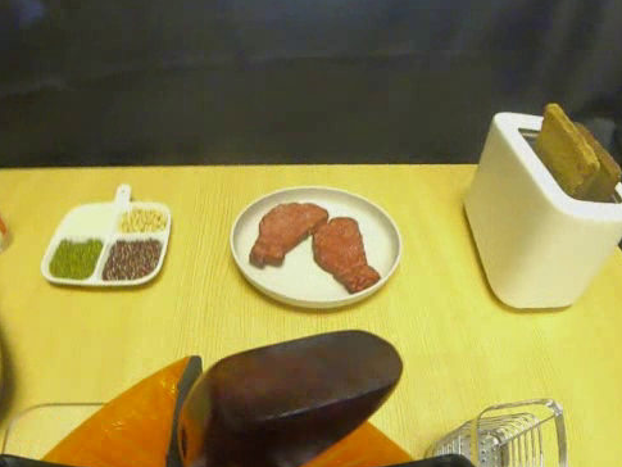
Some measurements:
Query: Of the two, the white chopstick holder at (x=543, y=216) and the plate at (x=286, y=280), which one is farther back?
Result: the plate
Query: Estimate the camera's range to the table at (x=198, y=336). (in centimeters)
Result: 39.1 cm
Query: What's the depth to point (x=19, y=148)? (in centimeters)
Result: 57.5 cm
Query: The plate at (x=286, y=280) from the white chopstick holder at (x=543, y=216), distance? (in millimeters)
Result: 281 mm
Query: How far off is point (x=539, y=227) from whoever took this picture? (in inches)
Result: 14.0 in
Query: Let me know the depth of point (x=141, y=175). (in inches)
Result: 24.0 in
